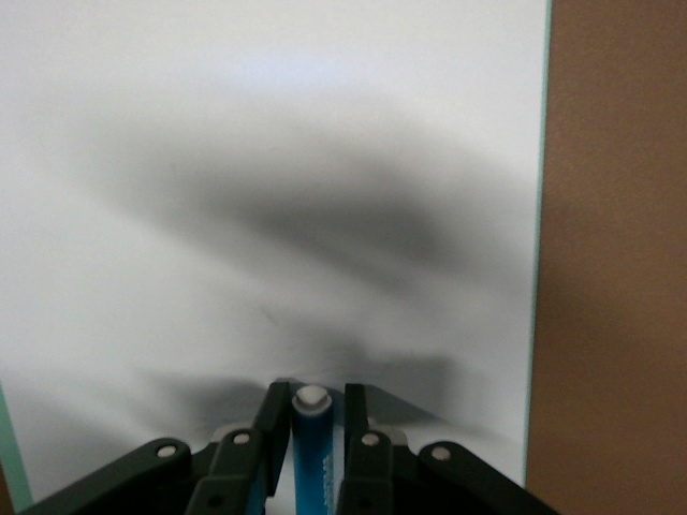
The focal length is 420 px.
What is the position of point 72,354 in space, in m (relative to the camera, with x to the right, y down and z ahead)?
(-0.109, 0.038, 0.163)

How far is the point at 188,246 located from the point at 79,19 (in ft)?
0.265

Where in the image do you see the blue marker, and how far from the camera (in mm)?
[311, 455], 152 mm

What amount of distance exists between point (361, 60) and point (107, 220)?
10.5 centimetres

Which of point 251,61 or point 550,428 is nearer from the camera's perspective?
point 251,61

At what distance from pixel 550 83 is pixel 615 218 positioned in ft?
0.169

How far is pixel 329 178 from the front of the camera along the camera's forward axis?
0.467 ft

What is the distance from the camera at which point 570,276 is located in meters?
0.148

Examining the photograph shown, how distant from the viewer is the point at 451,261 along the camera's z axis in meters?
0.147

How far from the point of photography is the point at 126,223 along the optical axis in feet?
0.491

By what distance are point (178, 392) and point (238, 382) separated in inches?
1.00

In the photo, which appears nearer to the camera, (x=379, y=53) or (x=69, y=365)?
(x=379, y=53)

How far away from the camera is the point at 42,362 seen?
0.165 meters

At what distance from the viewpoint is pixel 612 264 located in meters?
0.146

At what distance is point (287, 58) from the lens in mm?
134

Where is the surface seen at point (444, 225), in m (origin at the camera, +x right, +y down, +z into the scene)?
(0.034, -0.012, 0.144)

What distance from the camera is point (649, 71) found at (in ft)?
0.431

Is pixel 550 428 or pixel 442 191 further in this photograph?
pixel 550 428
